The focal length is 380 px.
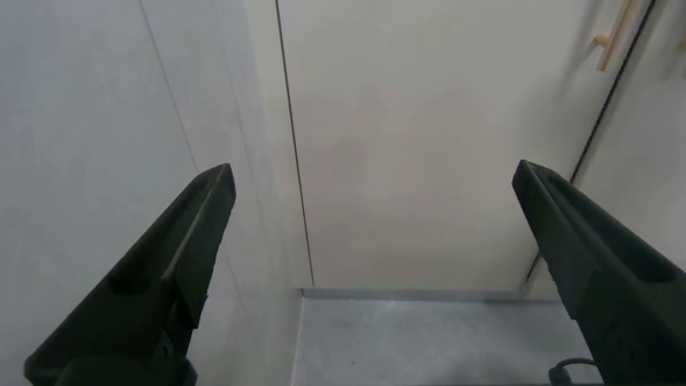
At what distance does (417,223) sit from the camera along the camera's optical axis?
61.0cm

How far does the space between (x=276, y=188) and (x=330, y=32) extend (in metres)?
0.24

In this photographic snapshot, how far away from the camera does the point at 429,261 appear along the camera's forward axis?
2.182 feet

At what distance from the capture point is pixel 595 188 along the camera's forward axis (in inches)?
20.74

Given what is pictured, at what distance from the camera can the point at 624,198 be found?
1.763 feet

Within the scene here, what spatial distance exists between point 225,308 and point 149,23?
244mm

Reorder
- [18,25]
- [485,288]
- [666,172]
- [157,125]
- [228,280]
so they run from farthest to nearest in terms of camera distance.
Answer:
[485,288], [666,172], [228,280], [157,125], [18,25]

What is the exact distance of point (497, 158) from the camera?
20.57 inches

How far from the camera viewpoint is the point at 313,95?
1.582ft

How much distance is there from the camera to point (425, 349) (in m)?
0.72

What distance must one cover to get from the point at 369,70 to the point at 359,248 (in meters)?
0.32

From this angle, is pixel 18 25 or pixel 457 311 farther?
pixel 457 311

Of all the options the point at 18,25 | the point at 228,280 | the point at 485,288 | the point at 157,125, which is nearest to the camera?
the point at 18,25

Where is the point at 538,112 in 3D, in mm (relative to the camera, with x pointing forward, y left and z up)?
(474, -250, 103)

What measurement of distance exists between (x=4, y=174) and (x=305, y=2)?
13.82 inches

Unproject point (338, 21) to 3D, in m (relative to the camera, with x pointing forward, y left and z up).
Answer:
(0.421, 0.005, 0.192)

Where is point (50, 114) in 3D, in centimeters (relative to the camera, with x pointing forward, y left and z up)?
(15.4, 11.9, 3.2)

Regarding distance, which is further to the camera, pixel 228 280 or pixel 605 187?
pixel 605 187

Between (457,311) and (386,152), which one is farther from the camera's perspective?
(457,311)

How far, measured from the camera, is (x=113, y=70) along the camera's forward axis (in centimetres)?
19.2

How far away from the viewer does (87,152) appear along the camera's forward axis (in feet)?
0.57

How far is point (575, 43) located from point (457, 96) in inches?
5.47

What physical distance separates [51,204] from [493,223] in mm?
574
